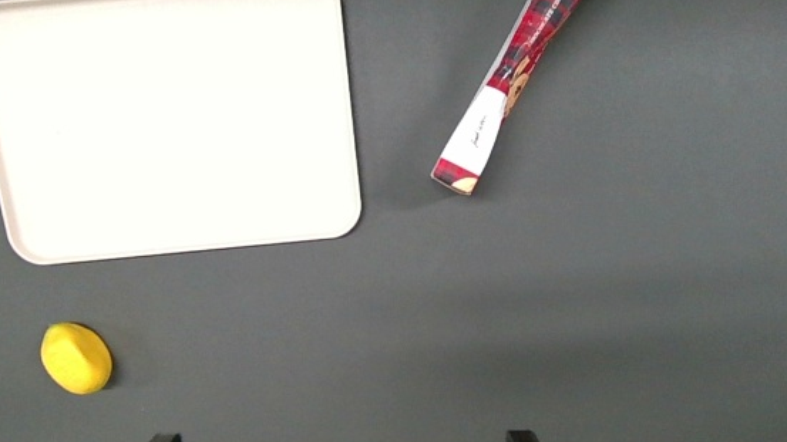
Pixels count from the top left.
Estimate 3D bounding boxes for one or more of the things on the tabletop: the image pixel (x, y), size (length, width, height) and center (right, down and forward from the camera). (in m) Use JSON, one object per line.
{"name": "yellow lemon", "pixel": [74, 356], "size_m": [0.083, 0.059, 0.033], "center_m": [-0.348, 0.148, 0.593]}

